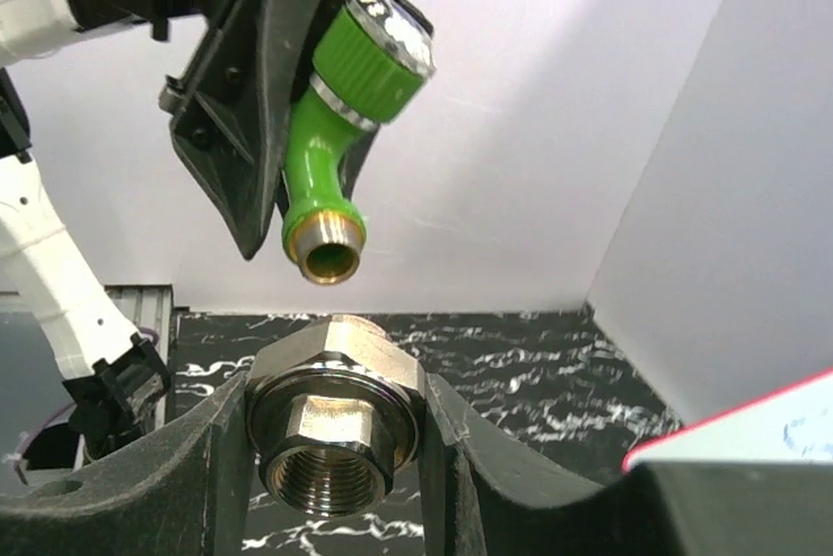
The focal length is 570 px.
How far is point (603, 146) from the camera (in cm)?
87.5
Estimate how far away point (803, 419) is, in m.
0.61
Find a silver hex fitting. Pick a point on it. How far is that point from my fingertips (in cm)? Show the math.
Where the fingertips would meet: at (336, 386), depth ~ 14.9 cm
Silver hex fitting: at (335, 384), depth ~ 12.1 cm
Ahead = object depth - fingertip depth = 12.1 - 14.9 = -2.8 cm
Right of the fingertips ~ 0.1 cm
Down from the fingertips ~ -0.4 cm
Straight-line distance = sqrt(ahead**2 + right**2 + down**2) = sqrt((-2.8)**2 + 0.1**2 + (-0.4)**2) = 2.8 cm
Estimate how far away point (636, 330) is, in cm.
94.8
